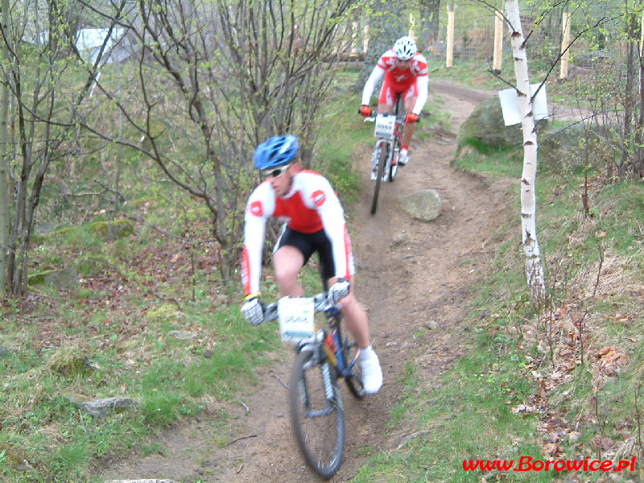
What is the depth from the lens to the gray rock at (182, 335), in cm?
621.9
